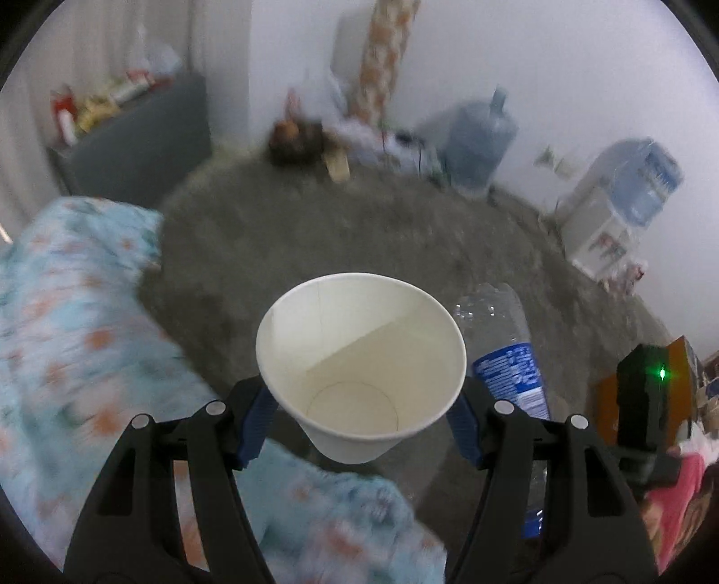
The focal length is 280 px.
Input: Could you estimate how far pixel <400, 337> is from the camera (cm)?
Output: 11.5cm
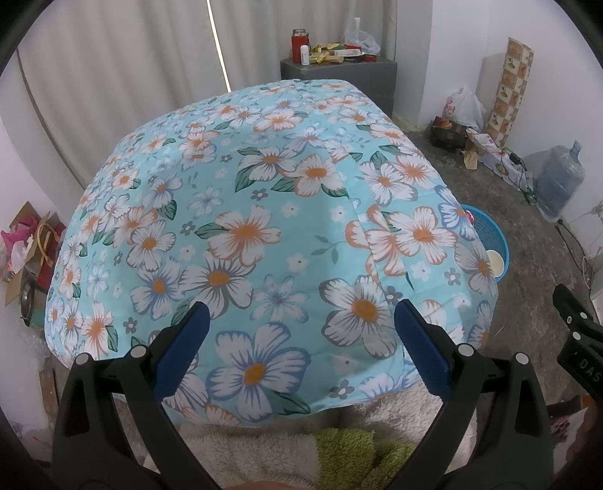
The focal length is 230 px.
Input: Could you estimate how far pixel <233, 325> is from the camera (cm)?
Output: 17.4cm
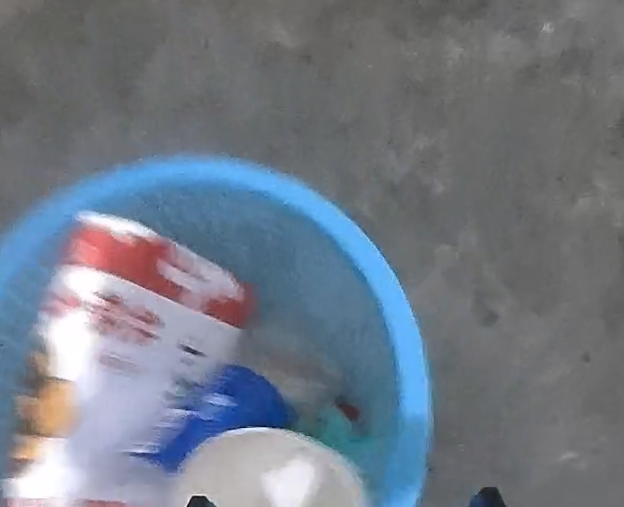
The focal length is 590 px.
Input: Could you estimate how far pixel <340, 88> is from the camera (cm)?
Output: 62.2cm
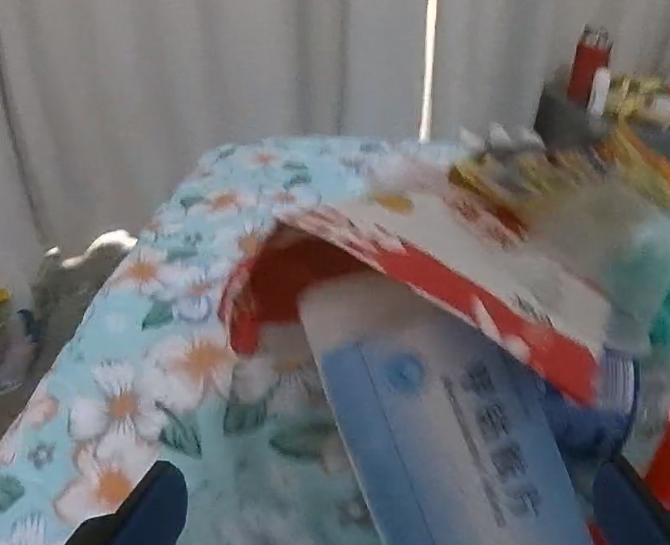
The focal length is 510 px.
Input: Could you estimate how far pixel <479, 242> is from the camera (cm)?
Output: 22.9cm
